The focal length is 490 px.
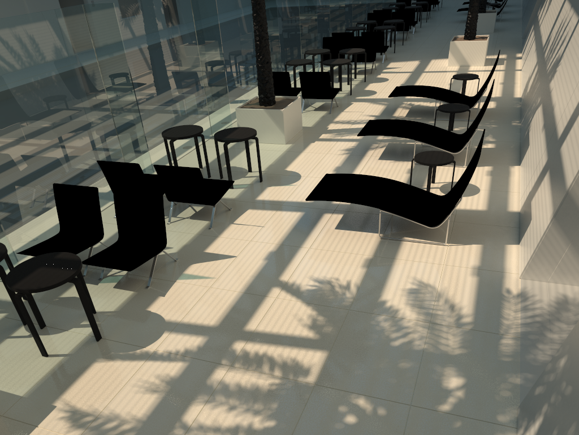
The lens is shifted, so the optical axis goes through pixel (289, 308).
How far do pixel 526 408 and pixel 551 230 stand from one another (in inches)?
84.7

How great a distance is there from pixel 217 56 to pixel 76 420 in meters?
7.68

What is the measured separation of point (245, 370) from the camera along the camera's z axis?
14.7 feet

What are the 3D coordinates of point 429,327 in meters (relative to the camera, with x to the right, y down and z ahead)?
(1.37, 0.17, 4.83)

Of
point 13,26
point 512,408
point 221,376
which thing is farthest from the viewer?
point 13,26

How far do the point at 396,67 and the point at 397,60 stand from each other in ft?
3.44

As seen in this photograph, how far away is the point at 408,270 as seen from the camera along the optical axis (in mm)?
5660

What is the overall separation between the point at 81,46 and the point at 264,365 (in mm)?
5338

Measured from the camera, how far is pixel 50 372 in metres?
4.65

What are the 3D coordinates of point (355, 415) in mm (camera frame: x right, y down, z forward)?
(531, 854, 3977)

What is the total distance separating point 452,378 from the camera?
13.9 ft

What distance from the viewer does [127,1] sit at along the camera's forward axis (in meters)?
7.41

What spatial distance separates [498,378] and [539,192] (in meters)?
2.84

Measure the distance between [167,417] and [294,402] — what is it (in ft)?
3.49

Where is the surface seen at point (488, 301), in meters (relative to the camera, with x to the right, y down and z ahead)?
(2.05, -0.09, 5.09)

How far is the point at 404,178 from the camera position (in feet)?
25.7

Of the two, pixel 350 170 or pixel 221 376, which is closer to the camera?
pixel 221 376

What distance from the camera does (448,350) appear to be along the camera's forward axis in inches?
178

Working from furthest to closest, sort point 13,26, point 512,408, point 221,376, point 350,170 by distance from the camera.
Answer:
point 350,170, point 13,26, point 221,376, point 512,408

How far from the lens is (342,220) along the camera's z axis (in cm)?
681

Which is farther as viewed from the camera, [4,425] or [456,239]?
[456,239]

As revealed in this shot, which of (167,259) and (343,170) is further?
(343,170)

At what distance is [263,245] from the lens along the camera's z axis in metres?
6.37
